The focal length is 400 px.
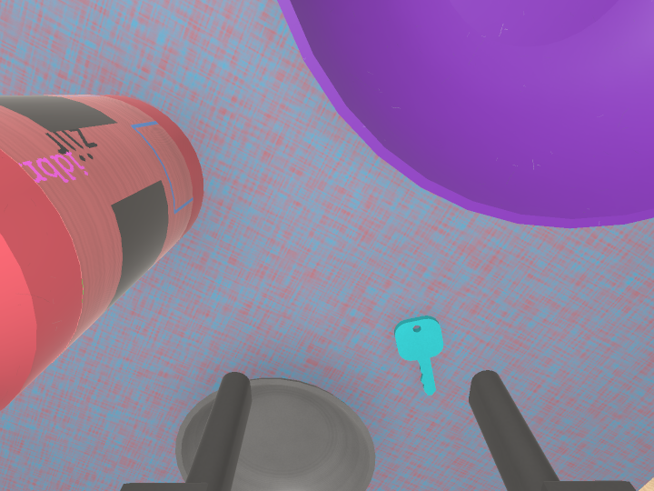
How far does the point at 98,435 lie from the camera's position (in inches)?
9.01

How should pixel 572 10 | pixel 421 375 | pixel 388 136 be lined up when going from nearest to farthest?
pixel 388 136, pixel 572 10, pixel 421 375

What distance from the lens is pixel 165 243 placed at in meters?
0.145

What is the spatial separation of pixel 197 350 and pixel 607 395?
0.217 metres

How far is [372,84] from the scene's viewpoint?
0.132 meters

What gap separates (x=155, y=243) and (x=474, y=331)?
153mm

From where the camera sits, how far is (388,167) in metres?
0.173

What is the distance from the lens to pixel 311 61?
0.108 meters

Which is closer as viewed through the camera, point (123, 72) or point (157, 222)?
point (157, 222)

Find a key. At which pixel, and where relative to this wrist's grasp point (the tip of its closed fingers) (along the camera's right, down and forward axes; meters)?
(421,345), offset (0.035, 0.000, 0.061)

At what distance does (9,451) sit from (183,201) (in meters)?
0.205

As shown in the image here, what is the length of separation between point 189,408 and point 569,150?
8.56 inches

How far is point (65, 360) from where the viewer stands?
21.1cm

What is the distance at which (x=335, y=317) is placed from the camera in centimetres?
20.0

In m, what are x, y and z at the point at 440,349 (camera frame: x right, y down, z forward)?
(0.057, 0.052, 0.202)

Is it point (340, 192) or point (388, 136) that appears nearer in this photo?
point (388, 136)

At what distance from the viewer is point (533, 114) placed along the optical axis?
0.152 m

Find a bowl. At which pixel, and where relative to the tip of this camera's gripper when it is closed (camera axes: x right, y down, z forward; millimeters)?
[290,440], offset (-32, 58, 83)

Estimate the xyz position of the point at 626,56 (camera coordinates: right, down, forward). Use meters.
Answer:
(0.110, -0.070, 0.149)
